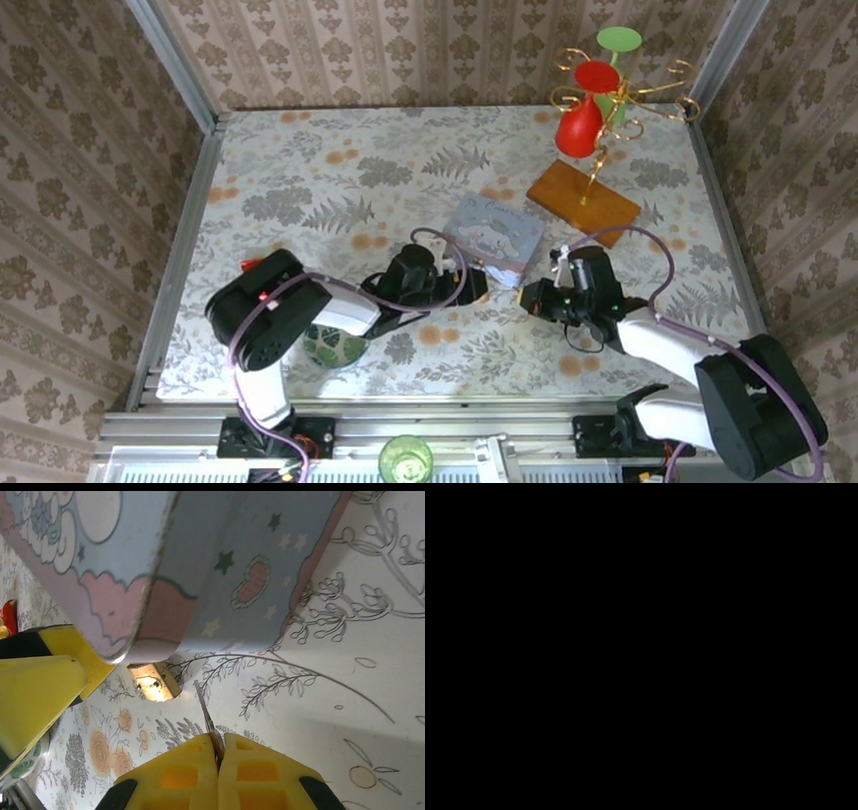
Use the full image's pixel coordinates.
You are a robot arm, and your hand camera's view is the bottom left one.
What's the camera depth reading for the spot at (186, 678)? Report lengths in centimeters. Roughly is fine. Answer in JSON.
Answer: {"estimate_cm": 16}
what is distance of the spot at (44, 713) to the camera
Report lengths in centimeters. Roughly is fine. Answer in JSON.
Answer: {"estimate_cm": 10}
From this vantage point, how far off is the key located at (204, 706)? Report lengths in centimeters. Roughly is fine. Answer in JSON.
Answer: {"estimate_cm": 14}
